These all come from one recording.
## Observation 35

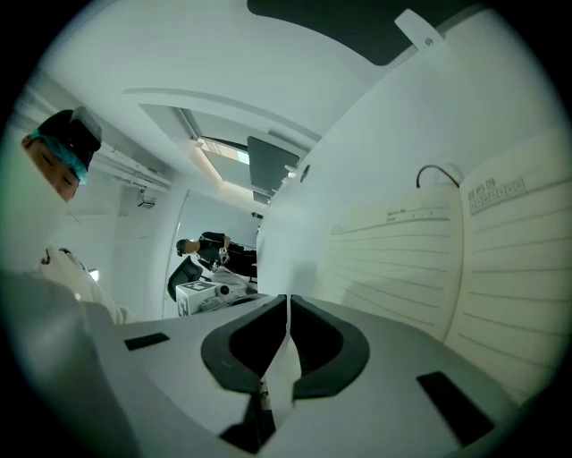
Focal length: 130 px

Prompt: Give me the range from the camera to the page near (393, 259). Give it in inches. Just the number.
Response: 3.2

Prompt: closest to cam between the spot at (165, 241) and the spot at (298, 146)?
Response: spot at (298, 146)

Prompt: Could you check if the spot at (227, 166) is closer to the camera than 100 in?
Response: yes

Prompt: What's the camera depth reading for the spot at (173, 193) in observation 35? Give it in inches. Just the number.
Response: 91.1

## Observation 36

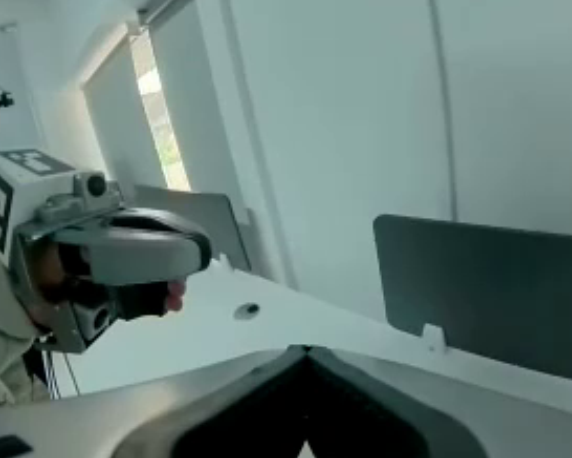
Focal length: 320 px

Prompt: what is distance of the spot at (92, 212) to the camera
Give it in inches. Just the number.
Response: 9.2

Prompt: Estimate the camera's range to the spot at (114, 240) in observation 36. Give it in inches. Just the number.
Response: 7.4

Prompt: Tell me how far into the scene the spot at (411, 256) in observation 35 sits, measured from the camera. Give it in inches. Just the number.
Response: 2.7

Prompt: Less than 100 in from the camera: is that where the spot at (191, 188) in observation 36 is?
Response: yes

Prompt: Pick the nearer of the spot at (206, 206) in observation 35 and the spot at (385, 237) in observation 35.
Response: spot at (385, 237) in observation 35

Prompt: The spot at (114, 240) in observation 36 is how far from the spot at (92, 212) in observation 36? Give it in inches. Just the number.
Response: 2.6

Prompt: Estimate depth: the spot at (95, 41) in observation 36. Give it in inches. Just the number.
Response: 55.9

